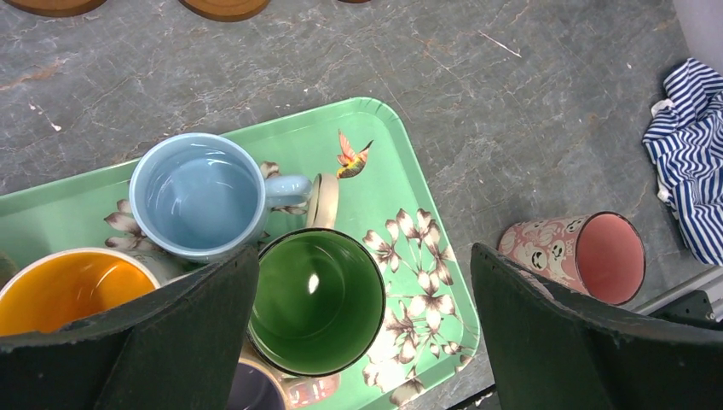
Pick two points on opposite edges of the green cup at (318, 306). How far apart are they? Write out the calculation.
Real size ≈ 10.1 cm
Endpoints: (307, 375), (331, 230)
Size in pixels = sqrt((331 - 307)^2 + (375 - 230)^2) = 147 px
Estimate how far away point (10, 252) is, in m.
0.296
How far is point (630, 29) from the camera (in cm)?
56.2
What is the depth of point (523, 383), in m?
0.099
